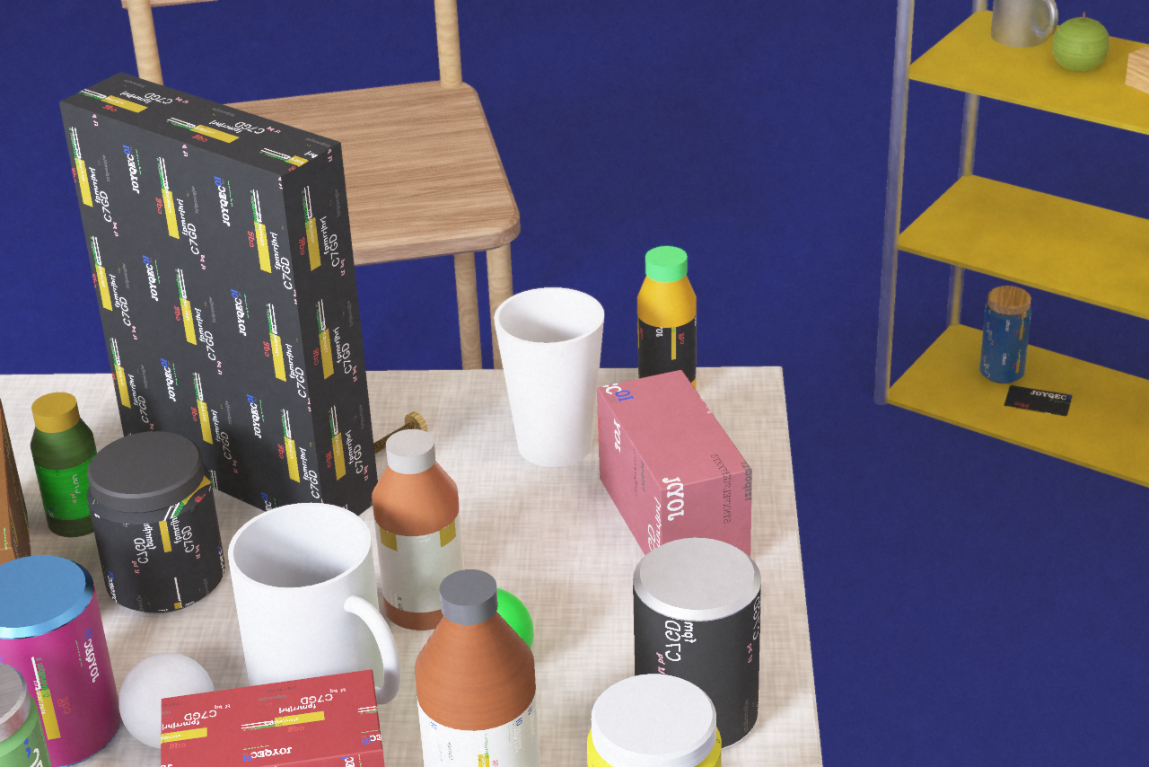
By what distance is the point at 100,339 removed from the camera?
9.723ft

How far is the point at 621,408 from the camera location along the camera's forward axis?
4.404 feet

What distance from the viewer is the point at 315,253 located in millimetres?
1255

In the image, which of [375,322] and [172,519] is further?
[375,322]

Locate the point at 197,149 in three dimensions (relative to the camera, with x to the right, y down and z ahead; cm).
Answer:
(-23.6, -14.6, 124.2)

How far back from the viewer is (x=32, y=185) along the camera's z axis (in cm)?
339.0

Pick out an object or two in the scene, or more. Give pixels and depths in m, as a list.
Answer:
- bottle [667, 316]: 1.439 m
- ball [155, 687]: 1.162 m

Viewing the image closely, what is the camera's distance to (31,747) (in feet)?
3.45

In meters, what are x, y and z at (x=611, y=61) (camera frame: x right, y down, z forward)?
(0.070, -0.606, 3.735)

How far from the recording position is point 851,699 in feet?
7.41

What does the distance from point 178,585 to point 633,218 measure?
2.01 meters

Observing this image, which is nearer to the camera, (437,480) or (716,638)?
(716,638)

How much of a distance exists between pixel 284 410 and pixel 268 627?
0.666 ft

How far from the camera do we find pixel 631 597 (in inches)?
51.10

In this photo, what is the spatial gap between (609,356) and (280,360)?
5.263ft

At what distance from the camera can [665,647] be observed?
3.716 ft

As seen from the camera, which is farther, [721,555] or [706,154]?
[706,154]

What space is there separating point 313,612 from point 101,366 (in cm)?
184.0
